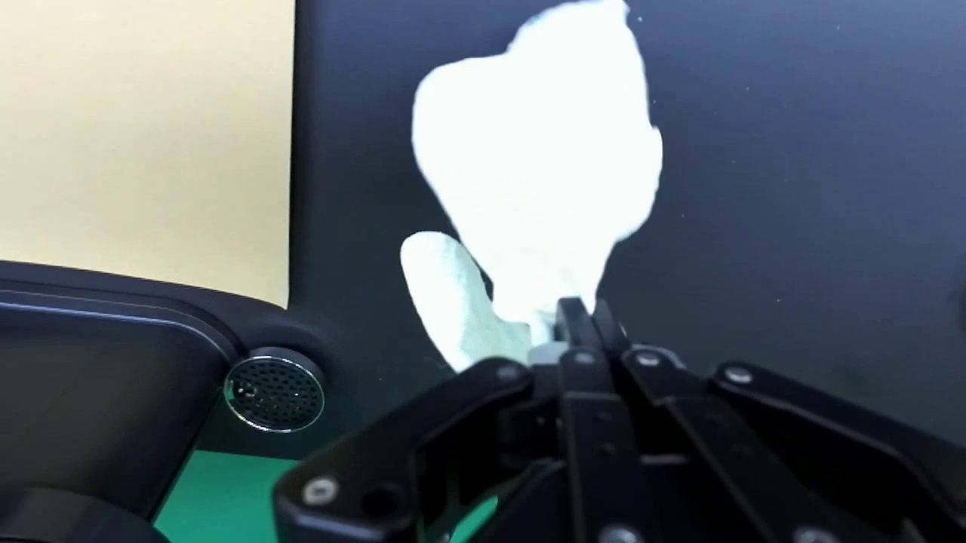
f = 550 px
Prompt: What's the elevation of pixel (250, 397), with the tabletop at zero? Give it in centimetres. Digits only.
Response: 2.5

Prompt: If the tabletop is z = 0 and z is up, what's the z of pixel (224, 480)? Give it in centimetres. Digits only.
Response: 3.1

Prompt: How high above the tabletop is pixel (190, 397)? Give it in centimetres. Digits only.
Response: 6.6

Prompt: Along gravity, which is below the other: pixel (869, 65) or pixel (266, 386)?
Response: pixel (869, 65)

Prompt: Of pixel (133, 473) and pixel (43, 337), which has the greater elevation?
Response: pixel (133, 473)

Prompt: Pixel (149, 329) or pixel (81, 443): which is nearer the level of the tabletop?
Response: pixel (149, 329)

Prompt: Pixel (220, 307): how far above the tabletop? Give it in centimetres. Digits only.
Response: 0.0

